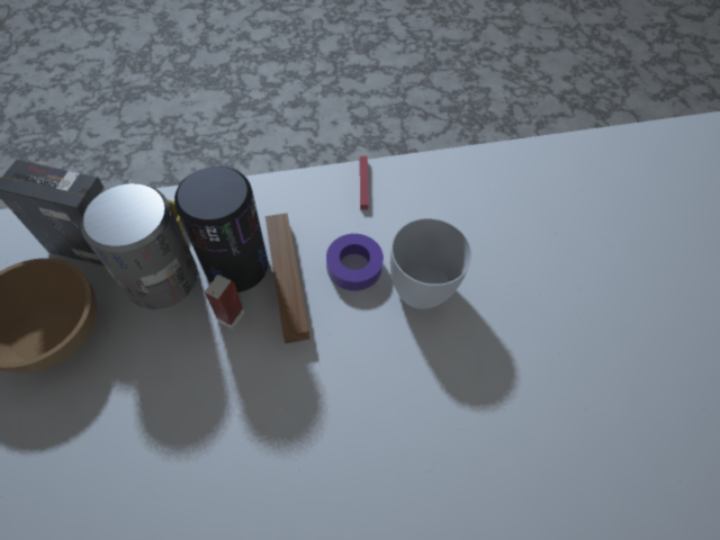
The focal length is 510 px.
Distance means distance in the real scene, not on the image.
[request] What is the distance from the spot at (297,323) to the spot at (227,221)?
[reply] about 122 millimeters
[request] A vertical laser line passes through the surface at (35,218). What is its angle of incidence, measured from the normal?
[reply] about 90 degrees
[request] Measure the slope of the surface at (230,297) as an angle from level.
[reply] about 89 degrees
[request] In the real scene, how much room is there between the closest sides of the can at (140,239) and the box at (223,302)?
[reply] about 42 millimeters
